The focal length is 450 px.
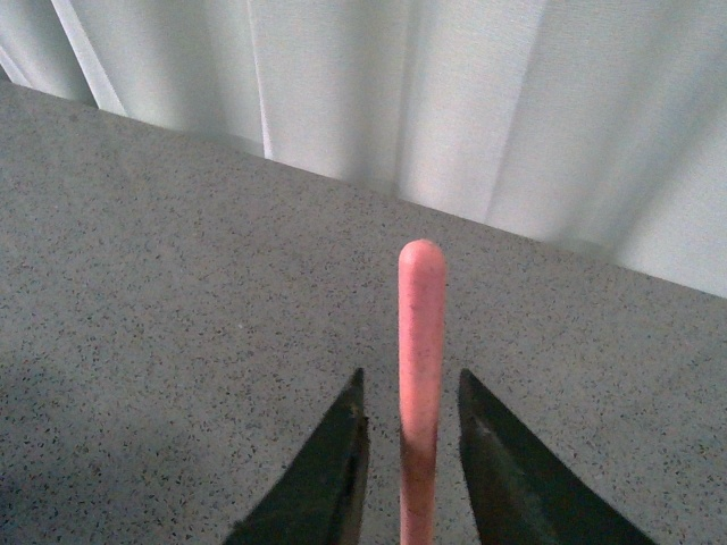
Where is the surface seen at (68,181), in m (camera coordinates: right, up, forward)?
(-0.264, 0.087, 0.400)

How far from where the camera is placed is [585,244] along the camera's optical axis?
38.6cm

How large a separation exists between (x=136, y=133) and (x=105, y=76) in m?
0.061

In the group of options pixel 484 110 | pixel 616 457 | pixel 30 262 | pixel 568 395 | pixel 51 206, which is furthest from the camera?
pixel 51 206

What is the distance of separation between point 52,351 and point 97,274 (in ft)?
0.218

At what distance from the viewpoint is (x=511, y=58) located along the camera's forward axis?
0.274m

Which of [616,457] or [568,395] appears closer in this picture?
[616,457]

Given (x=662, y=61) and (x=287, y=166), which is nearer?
(x=662, y=61)

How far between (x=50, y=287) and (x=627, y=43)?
41.2 centimetres

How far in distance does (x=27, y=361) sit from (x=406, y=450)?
29.8 cm

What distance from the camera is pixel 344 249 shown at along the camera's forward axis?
35.7cm

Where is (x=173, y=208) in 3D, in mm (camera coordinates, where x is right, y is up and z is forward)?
(-161, 59, 381)

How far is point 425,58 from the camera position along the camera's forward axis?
321 millimetres

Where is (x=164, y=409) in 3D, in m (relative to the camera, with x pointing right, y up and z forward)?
(-0.119, -0.078, 0.268)

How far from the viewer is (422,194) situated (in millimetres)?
396

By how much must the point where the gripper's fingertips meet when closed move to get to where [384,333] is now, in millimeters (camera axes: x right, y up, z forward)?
(6, -15, 207)

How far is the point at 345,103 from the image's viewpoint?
0.371 meters

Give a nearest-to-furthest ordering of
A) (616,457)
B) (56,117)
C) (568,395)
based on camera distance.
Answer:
(616,457), (568,395), (56,117)

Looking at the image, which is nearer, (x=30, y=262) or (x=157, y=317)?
(x=157, y=317)

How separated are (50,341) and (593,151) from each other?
0.395 meters

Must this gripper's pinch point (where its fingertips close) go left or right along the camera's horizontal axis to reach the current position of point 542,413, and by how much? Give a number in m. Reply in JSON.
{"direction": "right", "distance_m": 0.101}

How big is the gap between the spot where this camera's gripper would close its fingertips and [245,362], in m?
0.209

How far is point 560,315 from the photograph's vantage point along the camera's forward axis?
1.059 feet

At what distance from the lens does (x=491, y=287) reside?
1.104ft

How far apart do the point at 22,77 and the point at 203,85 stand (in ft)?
0.735

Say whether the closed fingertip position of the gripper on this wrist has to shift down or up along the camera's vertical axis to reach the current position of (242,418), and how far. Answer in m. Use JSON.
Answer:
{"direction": "down", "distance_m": 0.060}

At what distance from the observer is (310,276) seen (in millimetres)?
338
